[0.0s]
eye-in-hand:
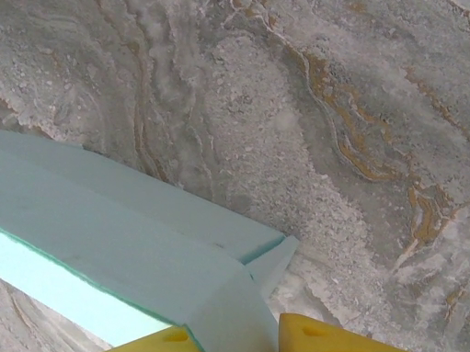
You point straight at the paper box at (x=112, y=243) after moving 3.9 centimetres to the left and 1.5 centimetres up.
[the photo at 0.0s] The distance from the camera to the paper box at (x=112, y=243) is 10.4 centimetres.
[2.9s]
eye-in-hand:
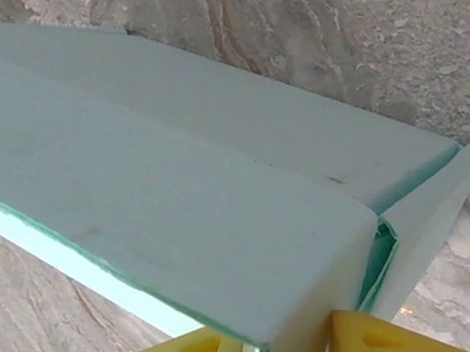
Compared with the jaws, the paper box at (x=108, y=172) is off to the left.
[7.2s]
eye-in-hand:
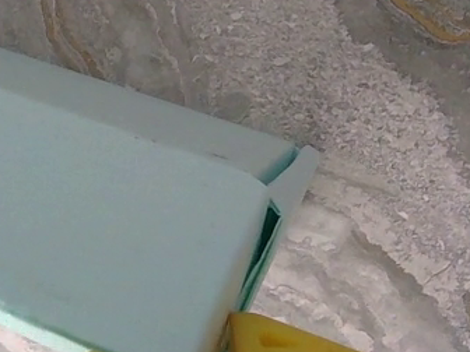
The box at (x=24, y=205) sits 3.9 centimetres from the gripper's fingertips.
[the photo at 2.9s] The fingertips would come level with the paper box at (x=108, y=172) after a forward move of 1.3 centimetres.
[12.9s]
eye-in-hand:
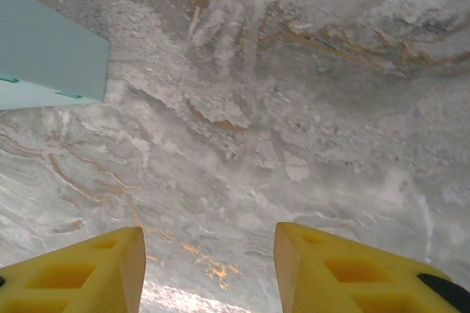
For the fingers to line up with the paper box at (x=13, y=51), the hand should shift 8.7 centimetres to the left.
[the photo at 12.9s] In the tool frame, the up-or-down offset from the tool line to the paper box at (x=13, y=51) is 3.5 centimetres up.
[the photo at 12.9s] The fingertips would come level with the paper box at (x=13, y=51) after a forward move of 7.7 centimetres.
